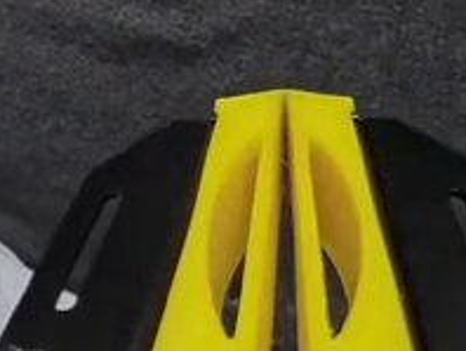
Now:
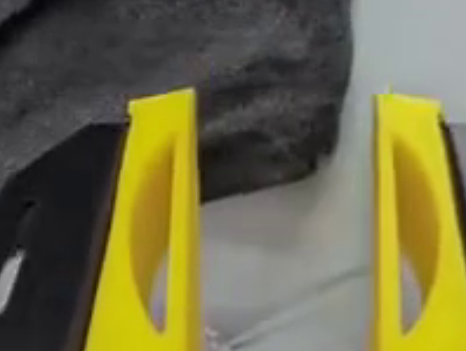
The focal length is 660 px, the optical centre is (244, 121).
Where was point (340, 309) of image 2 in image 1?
out of view
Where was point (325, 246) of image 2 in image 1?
out of view
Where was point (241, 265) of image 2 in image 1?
out of view
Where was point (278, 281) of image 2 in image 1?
out of view
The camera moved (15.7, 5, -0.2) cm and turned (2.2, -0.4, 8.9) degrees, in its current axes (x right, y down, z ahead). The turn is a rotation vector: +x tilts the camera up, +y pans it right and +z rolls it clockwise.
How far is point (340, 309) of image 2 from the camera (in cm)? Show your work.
Same point in image 1: out of view, so can't triangulate
Depth by eye ≈ 19.0 cm
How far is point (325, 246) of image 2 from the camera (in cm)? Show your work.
Same point in image 1: out of view, so can't triangulate
Depth by eye ≈ 19.2 cm
